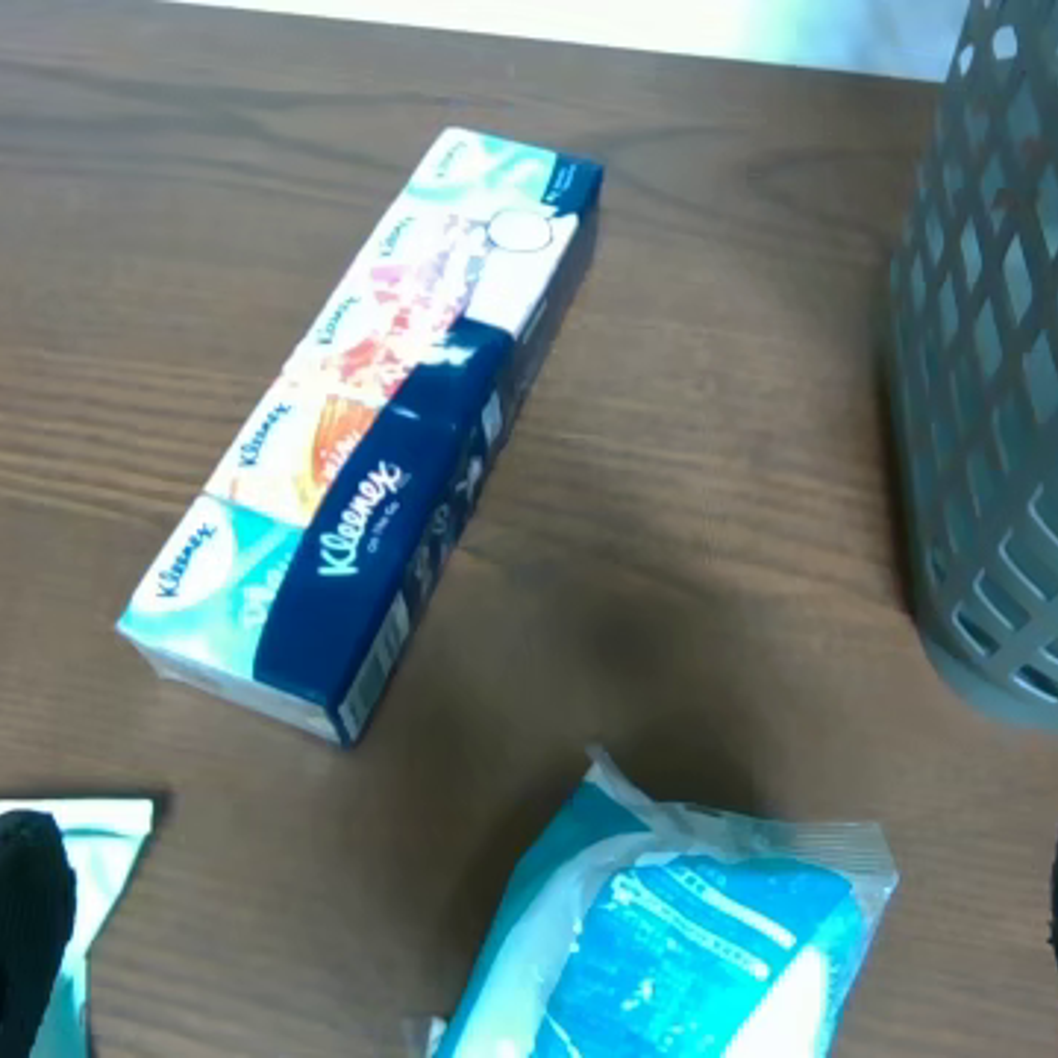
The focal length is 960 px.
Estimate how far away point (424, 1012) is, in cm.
28.5
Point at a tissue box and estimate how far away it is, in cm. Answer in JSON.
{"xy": [289, 583], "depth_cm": 29.9}
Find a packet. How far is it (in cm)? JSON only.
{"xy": [686, 921], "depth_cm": 24.0}
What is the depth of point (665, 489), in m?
0.386
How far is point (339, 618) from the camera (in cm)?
29.4
